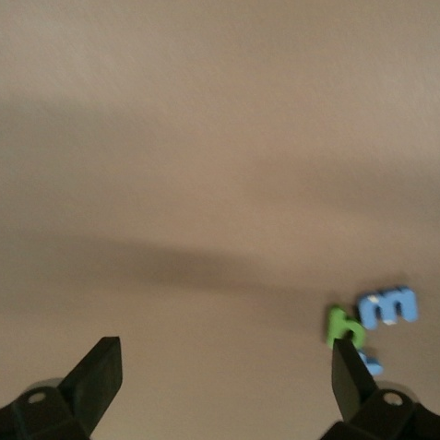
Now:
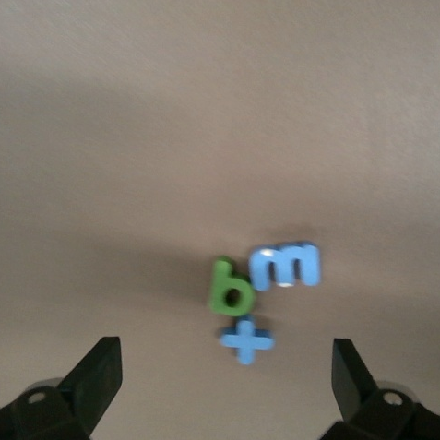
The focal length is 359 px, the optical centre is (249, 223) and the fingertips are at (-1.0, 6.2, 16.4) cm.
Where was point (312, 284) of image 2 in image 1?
[412, 321]
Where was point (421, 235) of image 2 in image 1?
out of view
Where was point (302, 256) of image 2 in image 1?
[402, 299]
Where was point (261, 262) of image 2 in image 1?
[369, 307]
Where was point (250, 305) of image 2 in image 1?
[362, 341]
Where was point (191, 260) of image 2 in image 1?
[307, 309]
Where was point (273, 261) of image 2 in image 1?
[379, 305]
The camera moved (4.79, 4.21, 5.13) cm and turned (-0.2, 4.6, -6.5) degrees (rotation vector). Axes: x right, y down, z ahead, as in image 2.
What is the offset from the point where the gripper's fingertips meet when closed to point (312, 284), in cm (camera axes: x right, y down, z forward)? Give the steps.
Same point in image 1: (412, 321)
Lens distortion: small
With the camera's turn undone = (412, 321) rotated by (0.2, -4.6, 6.5) degrees = (367, 332)
Shift in x = 367 − 312 = 55 px
Pixels from centre = 367 − 249 = 118 px
Depth = (focal length × move right − pixels from centre × move ahead) ÷ shift = (359 × 4.79 − 118 × 5.13) ÷ 55 = (1719.61 − 605.34) ÷ 55 = 1114.27 ÷ 55 = 20.3 cm
Right of the camera = (x − centre x) × depth ÷ focal length = (312 − 249) × 20.3 ÷ 359 = 3.6 cm
Down from the camera = (y − centre y) × depth ÷ focal length = (284 − 223) × 20.3 ÷ 359 = 3.4 cm
Offset = (right, down, depth) − fingertips = (3.6, 3.4, 20.3) − (-1.0, 6.2, 16.4) = (4.6, -2.8, 3.9) cm
Would the fingertips close on that exact spot? no
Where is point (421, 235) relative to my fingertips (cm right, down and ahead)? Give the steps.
Same point in image 1: out of view, so can't triangulate
Depth by eye ≈ 19.7 cm
Right of the camera = (x − centre x) × depth ÷ focal length = (421 − 249) × 19.7 ÷ 359 = 9.4 cm
Down from the camera = (y − centre y) × depth ÷ focal length = (235 − 223) × 19.7 ÷ 359 = 0.7 cm
Offset = (right, down, depth) − fingertips = (9.4, 0.7, 19.7) − (-1.0, 6.2, 16.4) = (10.4, -5.5, 3.3) cm
Would the fingertips close on that exact spot? no
